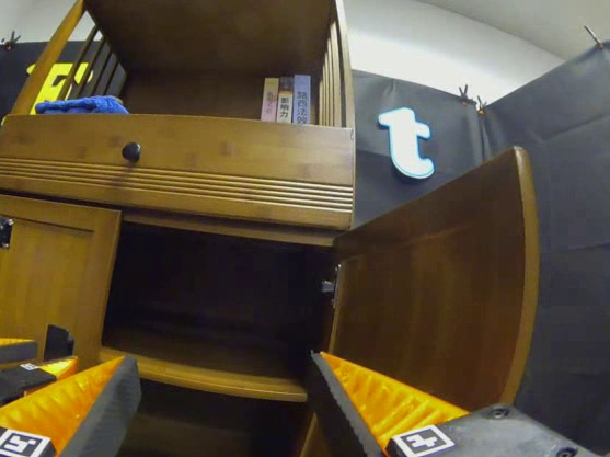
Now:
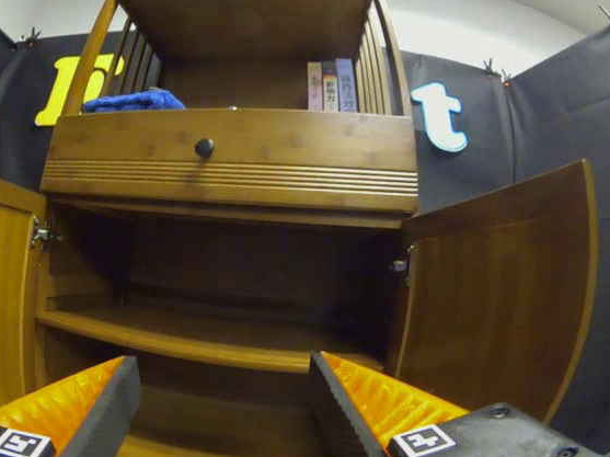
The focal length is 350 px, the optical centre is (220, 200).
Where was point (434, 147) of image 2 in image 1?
[397, 172]
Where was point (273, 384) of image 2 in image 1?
[208, 404]
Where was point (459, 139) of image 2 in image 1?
[425, 166]
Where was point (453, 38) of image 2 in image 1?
[431, 65]
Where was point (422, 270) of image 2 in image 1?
[347, 290]
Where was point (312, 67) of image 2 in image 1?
[269, 82]
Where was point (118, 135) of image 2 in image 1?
[57, 136]
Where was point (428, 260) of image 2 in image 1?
[354, 279]
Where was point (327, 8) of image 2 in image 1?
[290, 21]
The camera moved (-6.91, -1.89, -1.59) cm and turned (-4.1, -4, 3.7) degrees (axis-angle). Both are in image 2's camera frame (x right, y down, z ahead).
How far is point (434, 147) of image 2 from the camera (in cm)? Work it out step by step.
Same point in image 1: (397, 172)
Lens distortion: too large to triangulate
Depth by eye ≈ 90.1 cm
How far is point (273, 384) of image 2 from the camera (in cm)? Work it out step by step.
Same point in image 1: (208, 404)
Lens distortion: too large to triangulate
Depth by eye ≈ 77.8 cm
